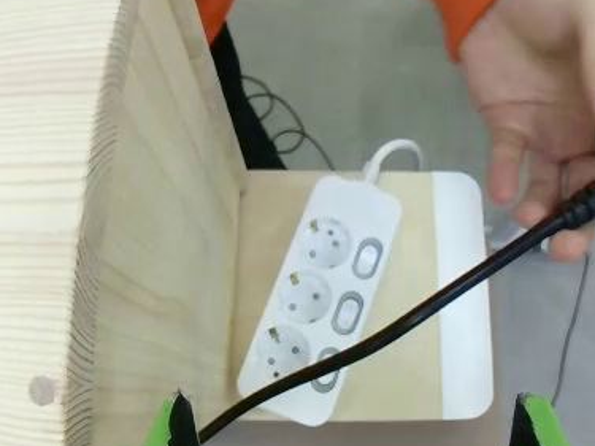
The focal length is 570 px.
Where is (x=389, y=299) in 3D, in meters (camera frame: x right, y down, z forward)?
(0.070, 0.058, 0.432)

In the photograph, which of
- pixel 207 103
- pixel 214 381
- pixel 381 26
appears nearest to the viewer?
pixel 207 103

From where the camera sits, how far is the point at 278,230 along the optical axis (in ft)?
1.485

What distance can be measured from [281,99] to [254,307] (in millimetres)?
1179

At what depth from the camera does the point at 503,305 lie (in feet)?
4.466

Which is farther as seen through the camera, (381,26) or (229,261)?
(381,26)

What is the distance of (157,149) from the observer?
224 millimetres

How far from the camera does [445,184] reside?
0.456m

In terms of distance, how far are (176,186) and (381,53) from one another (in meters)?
1.444

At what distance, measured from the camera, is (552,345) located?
1320mm

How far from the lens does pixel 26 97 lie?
0.542 feet

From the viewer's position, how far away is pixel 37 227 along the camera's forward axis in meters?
0.152

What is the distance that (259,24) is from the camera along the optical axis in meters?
1.618

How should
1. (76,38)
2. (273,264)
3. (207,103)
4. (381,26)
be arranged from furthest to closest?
(381,26) → (273,264) → (207,103) → (76,38)

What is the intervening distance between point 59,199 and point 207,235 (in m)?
0.175

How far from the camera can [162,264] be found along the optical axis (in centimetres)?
23.7

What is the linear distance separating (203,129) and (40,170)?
160 millimetres

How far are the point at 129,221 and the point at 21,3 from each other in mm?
88

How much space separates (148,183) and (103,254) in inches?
2.03

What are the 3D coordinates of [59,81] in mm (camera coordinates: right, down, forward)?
(-74, -44, 166)

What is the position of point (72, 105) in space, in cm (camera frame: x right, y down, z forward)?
(-6.8, -3.6, 16.3)

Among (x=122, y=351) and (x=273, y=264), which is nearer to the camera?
(x=122, y=351)

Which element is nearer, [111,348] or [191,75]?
[111,348]
